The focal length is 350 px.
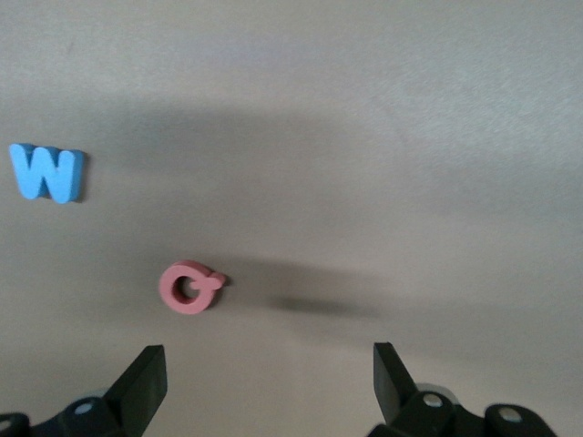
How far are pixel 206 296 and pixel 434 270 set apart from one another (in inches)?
5.30

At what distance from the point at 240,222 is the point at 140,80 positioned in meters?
0.094

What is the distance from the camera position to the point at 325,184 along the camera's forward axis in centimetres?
19.5

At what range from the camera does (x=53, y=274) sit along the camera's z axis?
22.6 centimetres

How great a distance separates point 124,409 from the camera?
0.113m

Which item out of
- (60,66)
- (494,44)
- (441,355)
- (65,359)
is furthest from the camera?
(65,359)

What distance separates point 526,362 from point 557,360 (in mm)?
17

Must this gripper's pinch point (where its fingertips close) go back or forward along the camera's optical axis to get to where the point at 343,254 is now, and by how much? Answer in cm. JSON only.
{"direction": "forward", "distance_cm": 4.0}

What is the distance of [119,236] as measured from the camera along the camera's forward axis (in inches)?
8.45

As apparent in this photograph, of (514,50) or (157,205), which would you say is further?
(157,205)

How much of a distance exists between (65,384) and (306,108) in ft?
0.825

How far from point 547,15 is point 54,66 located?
25.2cm

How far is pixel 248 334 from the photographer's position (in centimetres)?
22.4

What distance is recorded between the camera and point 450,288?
0.667 ft

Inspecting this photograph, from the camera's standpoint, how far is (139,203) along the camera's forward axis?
208 mm

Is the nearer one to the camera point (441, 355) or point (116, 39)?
point (116, 39)

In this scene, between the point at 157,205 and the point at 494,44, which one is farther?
the point at 157,205

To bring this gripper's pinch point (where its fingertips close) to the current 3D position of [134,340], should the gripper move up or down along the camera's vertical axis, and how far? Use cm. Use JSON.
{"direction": "down", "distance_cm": 2.1}

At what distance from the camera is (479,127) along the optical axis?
0.589ft

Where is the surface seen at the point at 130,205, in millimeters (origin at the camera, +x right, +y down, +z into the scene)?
(-97, -9, 209)

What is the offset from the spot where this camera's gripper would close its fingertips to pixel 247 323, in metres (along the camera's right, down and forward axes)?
(-0.018, 0.006, 0.058)

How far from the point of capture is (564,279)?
0.196 metres

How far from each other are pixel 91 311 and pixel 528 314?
271 mm

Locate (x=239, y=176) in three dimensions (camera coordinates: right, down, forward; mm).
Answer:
(-30, -25, 198)

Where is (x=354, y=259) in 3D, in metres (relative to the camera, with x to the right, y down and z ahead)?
(0.036, 0.023, 0.204)

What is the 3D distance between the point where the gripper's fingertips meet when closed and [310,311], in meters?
0.056

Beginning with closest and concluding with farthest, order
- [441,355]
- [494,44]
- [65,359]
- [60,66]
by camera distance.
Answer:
[494,44] → [60,66] → [441,355] → [65,359]
